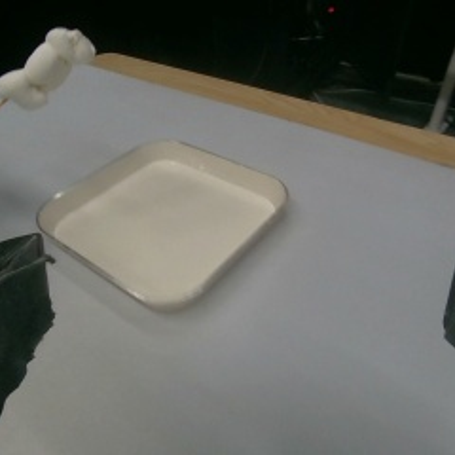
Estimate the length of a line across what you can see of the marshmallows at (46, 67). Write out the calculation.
Real size ≈ 5.8 cm
Endpoints: (12, 99), (82, 35)
Apparent size = √((82 − 12)² + (99 − 35)²) = 95 px
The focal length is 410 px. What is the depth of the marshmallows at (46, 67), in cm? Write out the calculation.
Depth = focal length × real size ÷ apparent size = 410 × 5.8 ÷ 95 = 25.0 cm
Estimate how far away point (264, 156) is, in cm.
38.4
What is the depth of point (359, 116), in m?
0.477
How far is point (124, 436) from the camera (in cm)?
20.0
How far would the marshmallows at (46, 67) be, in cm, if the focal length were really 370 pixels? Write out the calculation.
Depth = focal length × real size ÷ apparent size = 370 × 5.8 ÷ 95 = 22.6 cm
